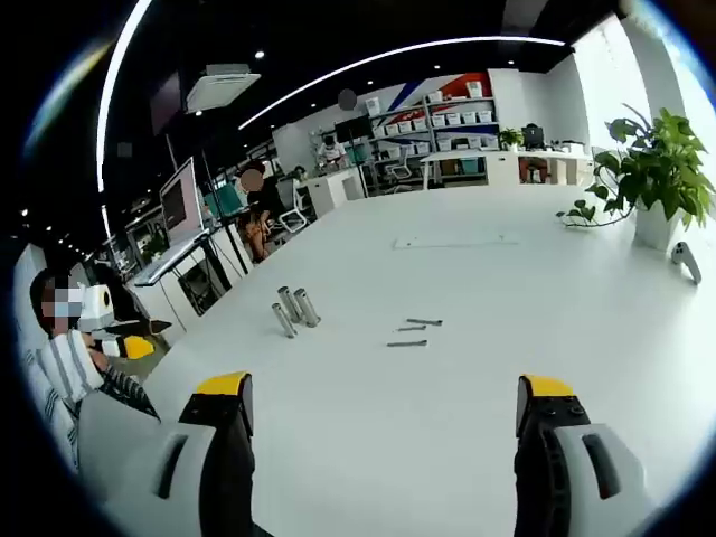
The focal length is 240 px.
Say the depth of point [356, 120]. Round it. Spell it out.
Answer:
three hundred thirty-one centimetres
Checking: how far is point [517, 379] from my camera right now? Round it. Spell it out.
Answer:
twenty centimetres
point [210, 317] or point [303, 137] nearer to camera
Answer:
point [210, 317]
